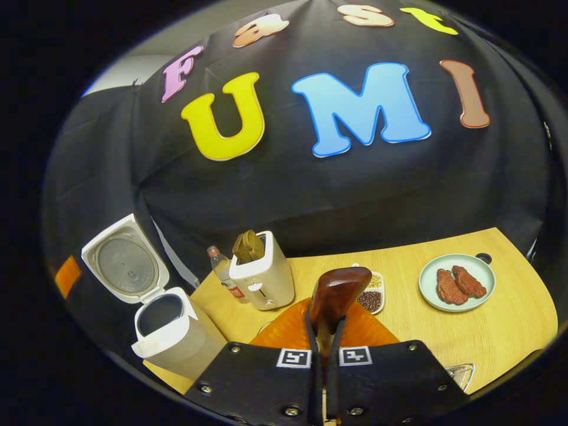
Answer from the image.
Input: which is nearer, the small bottle at <220, 267> or point <212, 270>
Output: The small bottle at <220, 267>
Input: Find the depth of the white toaster at <262, 275>. (in centimetres)
Output: 41.5 centimeters
Input: For the log: distance between the small bottle at <220, 267> and the point at <336, 293>? (in centimetres)
Output: 45.9 centimeters
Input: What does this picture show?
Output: A gripper holds a glossy brown object over a light wooden table with kitchen items and food on it, in front of a black cloth decorated with colorful letters.
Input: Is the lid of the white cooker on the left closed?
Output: No, its lid is standing open.
Input: Looking at this photo, would you say the point at <336, 293> is nearer to the camera than point <406, 201>?
Output: Yes
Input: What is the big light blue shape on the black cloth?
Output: The letter M
